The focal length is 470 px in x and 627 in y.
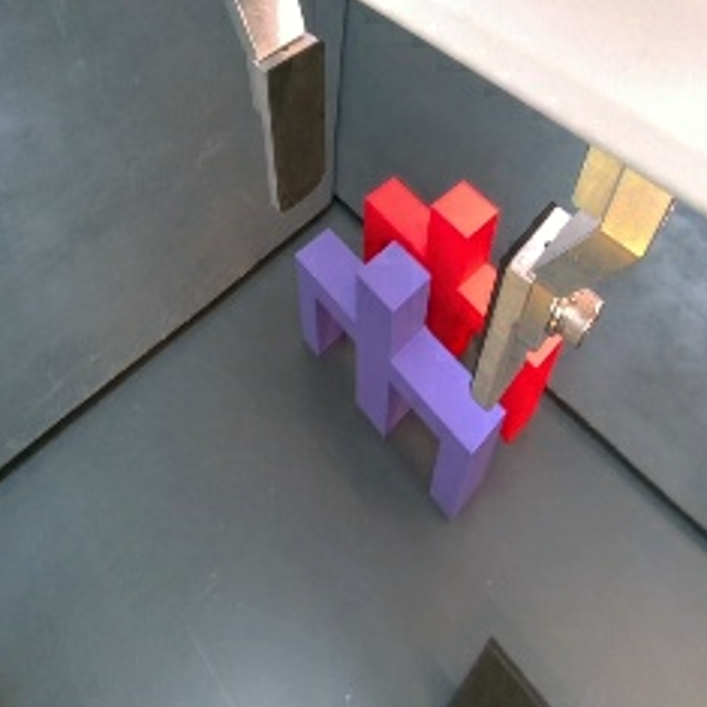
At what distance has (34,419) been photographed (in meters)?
0.316

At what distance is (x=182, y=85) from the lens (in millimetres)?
366

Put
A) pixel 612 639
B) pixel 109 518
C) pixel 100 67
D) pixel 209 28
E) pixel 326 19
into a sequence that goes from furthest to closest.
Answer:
pixel 326 19
pixel 209 28
pixel 100 67
pixel 109 518
pixel 612 639

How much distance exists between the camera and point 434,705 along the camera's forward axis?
0.252 meters

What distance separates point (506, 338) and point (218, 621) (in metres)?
0.226

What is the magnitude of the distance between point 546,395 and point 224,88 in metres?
0.311

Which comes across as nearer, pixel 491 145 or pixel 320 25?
pixel 491 145

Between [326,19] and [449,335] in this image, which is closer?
[449,335]

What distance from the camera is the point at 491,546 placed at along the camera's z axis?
29.5 centimetres

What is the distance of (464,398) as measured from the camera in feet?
0.871

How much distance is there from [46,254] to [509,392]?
0.318 m

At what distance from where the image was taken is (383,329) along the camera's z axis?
0.877 ft

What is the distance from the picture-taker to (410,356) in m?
0.280

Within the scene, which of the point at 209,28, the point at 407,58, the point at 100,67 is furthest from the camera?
the point at 407,58

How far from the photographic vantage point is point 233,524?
300mm

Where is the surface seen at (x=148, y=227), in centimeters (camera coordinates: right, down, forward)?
(-15.3, -7.1, 35.4)

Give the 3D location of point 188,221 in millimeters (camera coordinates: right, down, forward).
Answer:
(-129, -78, 369)

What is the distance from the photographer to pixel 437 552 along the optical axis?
0.293 meters

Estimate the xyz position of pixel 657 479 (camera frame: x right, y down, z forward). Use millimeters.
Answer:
(199, 62, 304)

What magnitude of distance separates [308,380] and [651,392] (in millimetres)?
236

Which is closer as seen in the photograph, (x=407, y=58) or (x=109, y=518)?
(x=109, y=518)

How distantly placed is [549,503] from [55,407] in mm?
338

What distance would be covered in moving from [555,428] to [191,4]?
0.367m
